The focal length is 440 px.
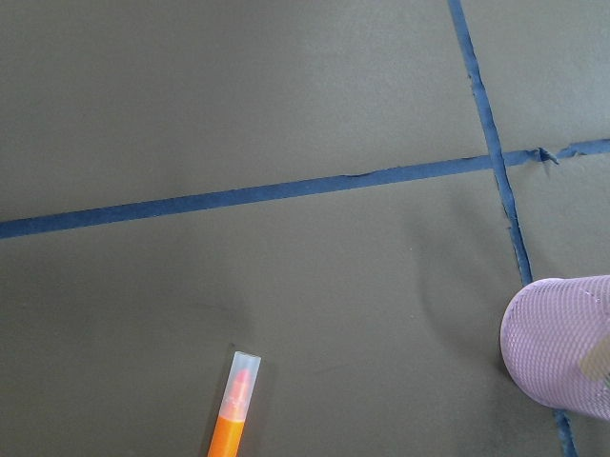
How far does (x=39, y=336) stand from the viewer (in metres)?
0.25

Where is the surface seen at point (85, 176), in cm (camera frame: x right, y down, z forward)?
(-13.4, -3.3, 27.0)

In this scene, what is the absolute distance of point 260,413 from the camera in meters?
0.26

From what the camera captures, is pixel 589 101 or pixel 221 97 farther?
pixel 589 101

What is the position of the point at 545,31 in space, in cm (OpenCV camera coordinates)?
(18.2, -15.1, 33.4)

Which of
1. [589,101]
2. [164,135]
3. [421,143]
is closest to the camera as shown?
[164,135]

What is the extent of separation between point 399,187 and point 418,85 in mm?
77

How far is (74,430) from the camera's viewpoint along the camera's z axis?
244mm

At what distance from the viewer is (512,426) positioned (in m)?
0.28

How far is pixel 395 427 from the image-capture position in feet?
0.87

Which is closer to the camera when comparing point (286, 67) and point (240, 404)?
point (240, 404)

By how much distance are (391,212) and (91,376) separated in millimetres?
205

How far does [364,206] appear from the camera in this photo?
0.29 metres

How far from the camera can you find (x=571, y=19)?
1.114ft

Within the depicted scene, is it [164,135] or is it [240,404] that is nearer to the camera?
[240,404]

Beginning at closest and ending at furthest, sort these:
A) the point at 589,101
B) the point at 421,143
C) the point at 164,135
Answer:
1. the point at 164,135
2. the point at 421,143
3. the point at 589,101

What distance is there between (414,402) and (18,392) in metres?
0.23

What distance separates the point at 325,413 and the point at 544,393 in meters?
0.13

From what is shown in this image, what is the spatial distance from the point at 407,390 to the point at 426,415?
1.9 centimetres

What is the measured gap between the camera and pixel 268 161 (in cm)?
28.7

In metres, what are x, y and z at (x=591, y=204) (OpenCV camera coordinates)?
(0.202, -0.019, 0.313)

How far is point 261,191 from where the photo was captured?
28.2 centimetres

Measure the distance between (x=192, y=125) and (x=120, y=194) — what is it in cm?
6.2
